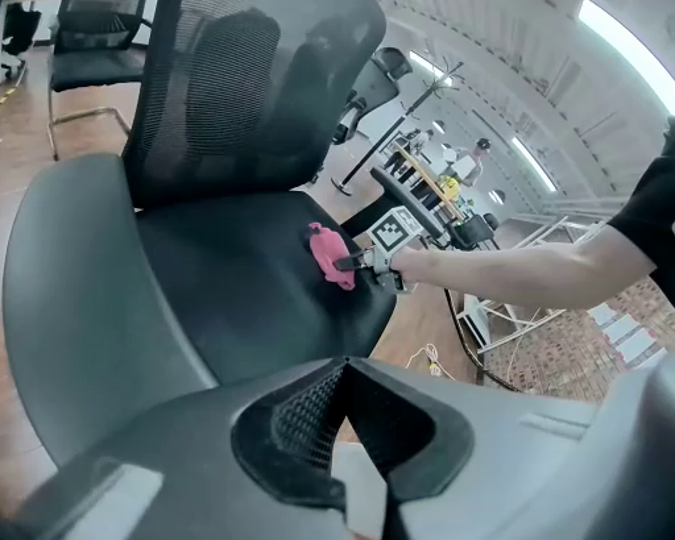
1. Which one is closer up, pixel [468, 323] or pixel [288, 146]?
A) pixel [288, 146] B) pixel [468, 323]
A
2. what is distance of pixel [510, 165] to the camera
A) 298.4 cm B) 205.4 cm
A
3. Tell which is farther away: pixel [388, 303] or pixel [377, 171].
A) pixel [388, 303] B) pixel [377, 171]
A
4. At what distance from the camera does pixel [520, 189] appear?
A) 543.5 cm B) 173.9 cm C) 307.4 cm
C
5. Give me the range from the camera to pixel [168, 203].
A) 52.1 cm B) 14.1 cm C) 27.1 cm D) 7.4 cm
C
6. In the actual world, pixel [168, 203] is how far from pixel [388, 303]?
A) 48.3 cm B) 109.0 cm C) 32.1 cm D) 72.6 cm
A
